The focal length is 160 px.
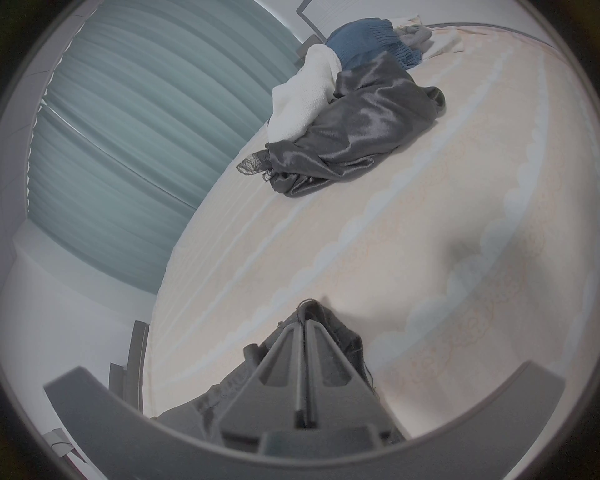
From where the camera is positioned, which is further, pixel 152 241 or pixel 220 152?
pixel 152 241

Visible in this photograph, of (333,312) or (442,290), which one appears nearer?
(442,290)

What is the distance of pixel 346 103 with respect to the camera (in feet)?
0.401

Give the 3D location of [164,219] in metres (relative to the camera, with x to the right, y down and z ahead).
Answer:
(-1.357, -0.207, 1.326)

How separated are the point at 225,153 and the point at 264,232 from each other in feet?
4.439

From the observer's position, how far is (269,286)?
0.156 meters

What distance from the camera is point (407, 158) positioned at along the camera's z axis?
0.112 m

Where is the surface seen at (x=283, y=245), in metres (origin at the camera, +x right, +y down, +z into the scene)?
(-0.017, 0.006, 0.170)

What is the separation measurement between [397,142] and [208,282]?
0.341 metres

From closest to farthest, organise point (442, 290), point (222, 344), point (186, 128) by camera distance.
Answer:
point (442, 290), point (222, 344), point (186, 128)

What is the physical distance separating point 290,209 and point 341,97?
13.5cm

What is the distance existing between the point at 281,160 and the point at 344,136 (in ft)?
0.249

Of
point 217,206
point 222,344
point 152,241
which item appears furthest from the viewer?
point 152,241

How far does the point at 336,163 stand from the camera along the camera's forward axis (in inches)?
5.73

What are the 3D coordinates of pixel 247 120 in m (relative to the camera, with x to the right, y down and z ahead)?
(-0.418, -0.969, 1.092)

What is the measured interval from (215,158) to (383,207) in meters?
1.490

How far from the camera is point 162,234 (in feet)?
4.609

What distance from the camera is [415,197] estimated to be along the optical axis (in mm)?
96

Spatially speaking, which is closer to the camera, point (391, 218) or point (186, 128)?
point (391, 218)

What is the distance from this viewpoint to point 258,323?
0.142 meters

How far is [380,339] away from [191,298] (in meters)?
0.376

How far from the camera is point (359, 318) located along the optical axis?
89mm

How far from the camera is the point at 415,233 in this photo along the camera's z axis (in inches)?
3.45
